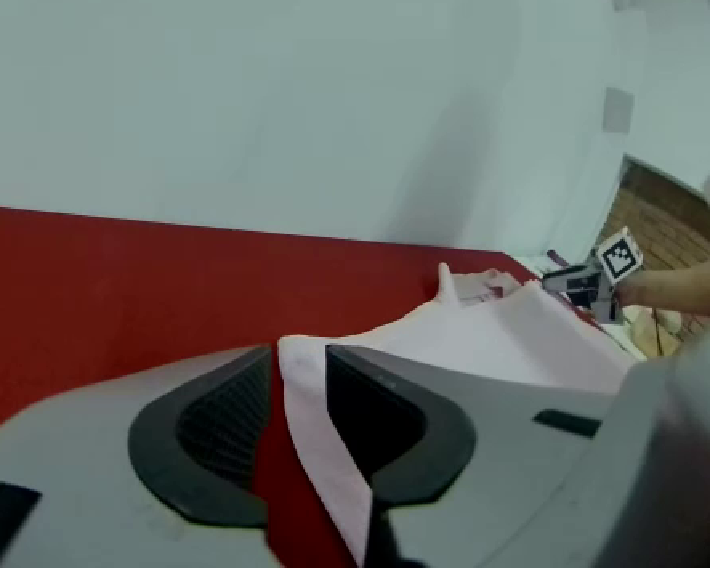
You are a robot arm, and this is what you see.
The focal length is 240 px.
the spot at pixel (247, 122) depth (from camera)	17.7 centimetres
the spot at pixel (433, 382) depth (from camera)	8.5 centimetres
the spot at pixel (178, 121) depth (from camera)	14.2 centimetres
